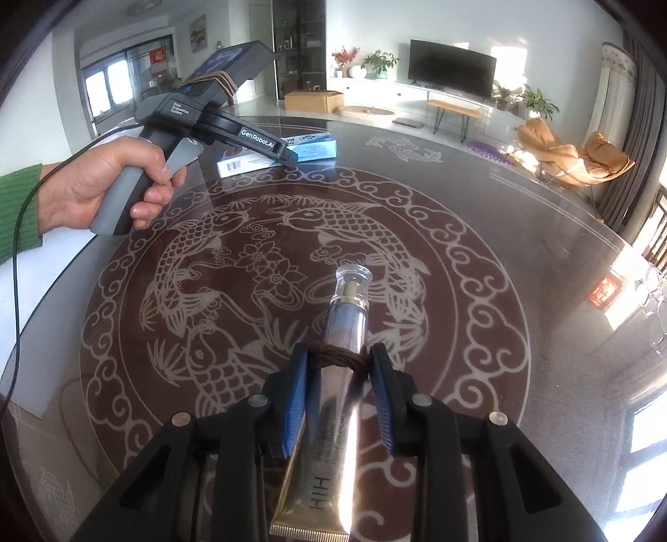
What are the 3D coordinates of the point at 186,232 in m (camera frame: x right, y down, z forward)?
(-0.137, -0.048, 0.200)

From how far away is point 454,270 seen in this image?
17.0cm

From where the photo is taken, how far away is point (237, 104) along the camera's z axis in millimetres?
3201

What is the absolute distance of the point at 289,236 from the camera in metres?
0.192

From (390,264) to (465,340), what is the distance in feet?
0.235

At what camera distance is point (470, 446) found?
61 millimetres

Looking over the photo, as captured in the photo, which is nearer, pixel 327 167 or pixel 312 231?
pixel 312 231

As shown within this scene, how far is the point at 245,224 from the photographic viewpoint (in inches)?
8.01

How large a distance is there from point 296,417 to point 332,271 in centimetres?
10.6

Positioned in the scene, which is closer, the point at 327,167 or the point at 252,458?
the point at 252,458

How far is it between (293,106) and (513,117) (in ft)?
7.700

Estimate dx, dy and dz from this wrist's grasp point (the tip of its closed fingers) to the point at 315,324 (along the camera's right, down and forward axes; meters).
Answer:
(-0.014, -0.015, 0.015)

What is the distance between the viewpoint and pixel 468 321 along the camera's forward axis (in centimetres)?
14.3

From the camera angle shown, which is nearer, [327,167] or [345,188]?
[345,188]

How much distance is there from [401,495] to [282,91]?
12.684 ft

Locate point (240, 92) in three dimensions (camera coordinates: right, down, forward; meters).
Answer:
(-1.605, -3.197, 3.112)

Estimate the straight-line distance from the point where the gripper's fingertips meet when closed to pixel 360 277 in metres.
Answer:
0.044

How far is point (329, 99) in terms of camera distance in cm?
220.5

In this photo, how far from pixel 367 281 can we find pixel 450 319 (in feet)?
0.184

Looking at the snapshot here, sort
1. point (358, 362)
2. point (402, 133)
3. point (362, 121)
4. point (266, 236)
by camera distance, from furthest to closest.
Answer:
1. point (362, 121)
2. point (402, 133)
3. point (266, 236)
4. point (358, 362)

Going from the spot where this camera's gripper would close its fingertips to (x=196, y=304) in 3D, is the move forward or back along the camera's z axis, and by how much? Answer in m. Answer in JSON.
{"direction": "forward", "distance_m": 0.022}

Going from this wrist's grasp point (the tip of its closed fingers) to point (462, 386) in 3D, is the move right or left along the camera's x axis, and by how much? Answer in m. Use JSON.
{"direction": "right", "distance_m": 0.065}

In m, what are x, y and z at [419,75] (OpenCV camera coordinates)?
(0.853, -2.208, 1.915)

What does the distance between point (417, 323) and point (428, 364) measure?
26 millimetres

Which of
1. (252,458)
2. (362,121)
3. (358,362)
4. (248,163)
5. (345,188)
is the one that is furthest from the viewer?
(362,121)

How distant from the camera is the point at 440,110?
190.6 cm

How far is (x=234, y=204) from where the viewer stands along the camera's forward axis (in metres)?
0.225
